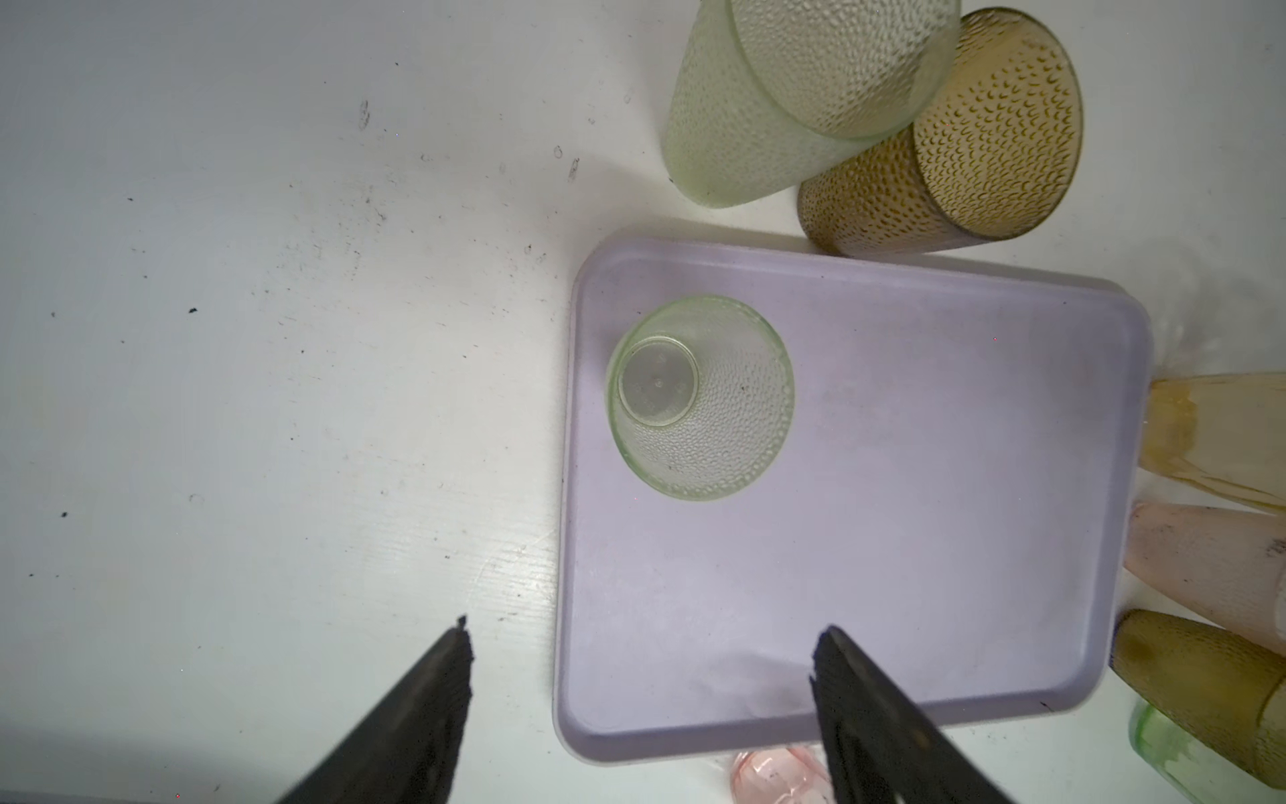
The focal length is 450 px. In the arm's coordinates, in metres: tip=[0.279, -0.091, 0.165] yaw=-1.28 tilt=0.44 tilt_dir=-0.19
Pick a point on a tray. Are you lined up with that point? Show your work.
Tray: at (905, 521)
Spot straight below the gripper: (575, 472)
Error right in the image ≈ 0.204 m
Error up in the image ≈ -0.040 m
Image right, in the arm's axes = (cos(yaw), sin(yaw)) = (cos(-1.28), sin(-1.28)) = (0.287, -0.958)
Image up, in the arm's axes = (-sin(yaw), cos(yaw)) = (0.958, 0.287)
Move = error right · image right + error up · image up = 0.204 · (0.287, -0.958) + (-0.040) · (0.958, 0.287) = (0.020, -0.207) m
New position = tip + move = (0.279, -0.091) + (0.020, -0.207) = (0.299, -0.298) m
Distance to move = √(0.020² + (-0.207)²) = 0.208 m
Lined up (within 0.02 m)? 0.208 ≥ 0.02, so no
